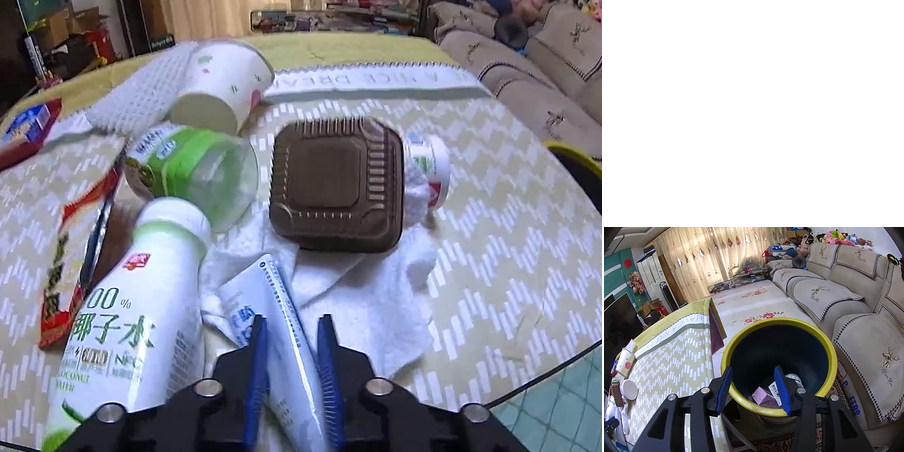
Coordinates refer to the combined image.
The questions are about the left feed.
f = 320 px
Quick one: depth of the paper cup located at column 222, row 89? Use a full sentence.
The paper cup located at column 222, row 89 appears at a camera distance of 20.2 cm.
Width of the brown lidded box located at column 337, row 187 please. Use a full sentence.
A gripper closing on the brown lidded box located at column 337, row 187 needs an opening of about 6.6 cm.
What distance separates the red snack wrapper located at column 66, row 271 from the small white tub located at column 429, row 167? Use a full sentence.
The red snack wrapper located at column 66, row 271 and the small white tub located at column 429, row 167 are 21.0 cm apart.
